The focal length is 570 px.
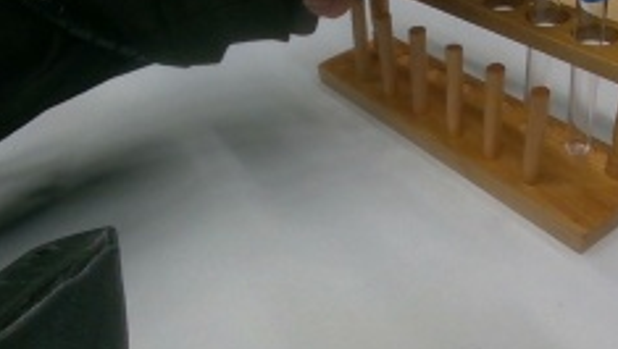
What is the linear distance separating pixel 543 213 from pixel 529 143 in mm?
38

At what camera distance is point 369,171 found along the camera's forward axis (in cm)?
35.6

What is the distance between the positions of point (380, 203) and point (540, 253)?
9.3 cm

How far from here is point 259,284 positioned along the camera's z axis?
29.9 centimetres

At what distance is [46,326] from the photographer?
0.07 meters

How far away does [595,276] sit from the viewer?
0.875ft

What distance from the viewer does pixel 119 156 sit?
0.41 m

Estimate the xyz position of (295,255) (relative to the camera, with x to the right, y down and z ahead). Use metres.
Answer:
(-0.007, 0.045, 0.310)

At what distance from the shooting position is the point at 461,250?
294 millimetres

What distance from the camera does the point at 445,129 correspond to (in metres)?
0.35

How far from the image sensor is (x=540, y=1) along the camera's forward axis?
28.9cm

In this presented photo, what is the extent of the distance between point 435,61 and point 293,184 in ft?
0.48

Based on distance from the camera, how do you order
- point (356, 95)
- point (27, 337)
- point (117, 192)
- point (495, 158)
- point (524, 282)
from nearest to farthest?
1. point (27, 337)
2. point (524, 282)
3. point (495, 158)
4. point (117, 192)
5. point (356, 95)

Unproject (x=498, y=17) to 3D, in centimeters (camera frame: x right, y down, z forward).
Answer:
(10.1, -8.4, 30.5)

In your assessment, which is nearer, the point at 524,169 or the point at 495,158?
the point at 524,169

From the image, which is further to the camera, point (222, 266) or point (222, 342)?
point (222, 266)

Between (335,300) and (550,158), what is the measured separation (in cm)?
14.7

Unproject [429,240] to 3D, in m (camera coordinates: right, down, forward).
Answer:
(0.065, 0.036, 0.303)

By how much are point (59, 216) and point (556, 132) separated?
0.31 meters

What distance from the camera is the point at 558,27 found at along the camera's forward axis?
0.938 feet

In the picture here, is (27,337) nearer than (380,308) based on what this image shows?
Yes

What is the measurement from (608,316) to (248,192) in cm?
21.2

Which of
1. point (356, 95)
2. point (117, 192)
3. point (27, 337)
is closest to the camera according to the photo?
point (27, 337)
